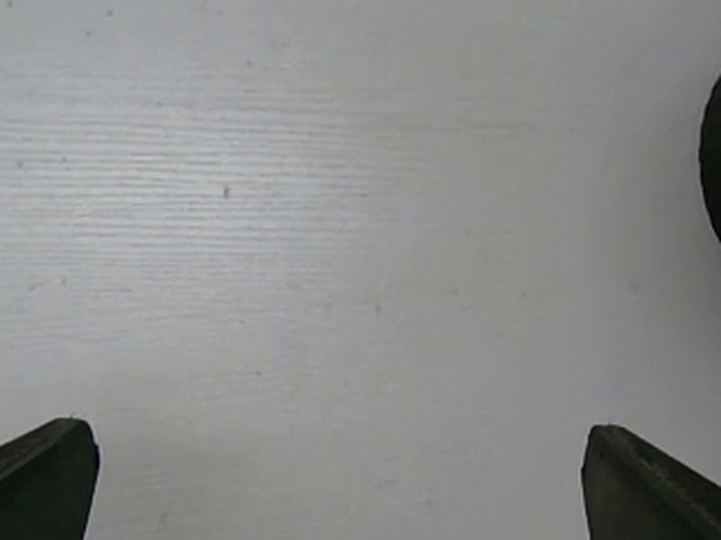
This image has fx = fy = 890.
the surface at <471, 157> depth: 45.0 cm.
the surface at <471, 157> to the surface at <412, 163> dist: 3.1 cm.
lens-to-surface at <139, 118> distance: 41.1 cm.
